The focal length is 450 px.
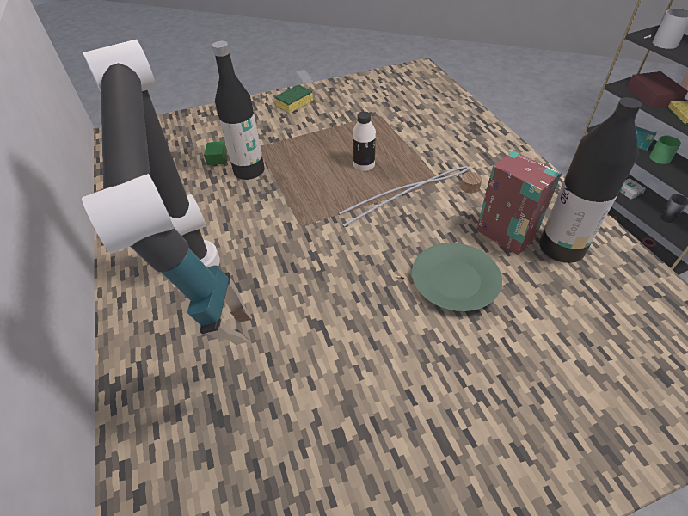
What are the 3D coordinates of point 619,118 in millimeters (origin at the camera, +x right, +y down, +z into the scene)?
(414, -210, 682)

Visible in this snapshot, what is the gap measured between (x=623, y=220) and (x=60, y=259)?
2202 millimetres

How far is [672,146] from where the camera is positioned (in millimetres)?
1678

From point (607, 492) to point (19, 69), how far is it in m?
1.17

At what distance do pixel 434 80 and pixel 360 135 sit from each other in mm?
500

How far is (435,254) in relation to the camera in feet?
2.91

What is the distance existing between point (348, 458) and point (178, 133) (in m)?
0.96

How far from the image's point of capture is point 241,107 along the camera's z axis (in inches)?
37.39

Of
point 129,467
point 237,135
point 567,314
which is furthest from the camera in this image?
point 237,135

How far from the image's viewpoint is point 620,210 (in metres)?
2.14

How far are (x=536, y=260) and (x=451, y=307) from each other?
0.22 metres

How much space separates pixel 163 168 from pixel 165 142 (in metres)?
0.04

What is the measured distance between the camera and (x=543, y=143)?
252.1cm

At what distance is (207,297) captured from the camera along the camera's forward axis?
55.6 centimetres

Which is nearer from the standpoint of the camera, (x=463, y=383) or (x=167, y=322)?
(x=463, y=383)

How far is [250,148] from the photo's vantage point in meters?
1.02

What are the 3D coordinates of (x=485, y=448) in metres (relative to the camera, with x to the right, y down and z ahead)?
(0.203, 0.273, 0.650)

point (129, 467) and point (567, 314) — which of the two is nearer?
point (129, 467)

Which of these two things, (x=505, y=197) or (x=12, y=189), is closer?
(x=12, y=189)

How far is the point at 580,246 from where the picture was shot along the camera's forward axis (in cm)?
84.1

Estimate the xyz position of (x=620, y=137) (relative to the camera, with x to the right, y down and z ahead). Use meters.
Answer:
(0.420, -0.184, 0.689)

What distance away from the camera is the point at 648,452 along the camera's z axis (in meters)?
0.64

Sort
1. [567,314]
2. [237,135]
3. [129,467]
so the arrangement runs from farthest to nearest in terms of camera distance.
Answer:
1. [237,135]
2. [567,314]
3. [129,467]
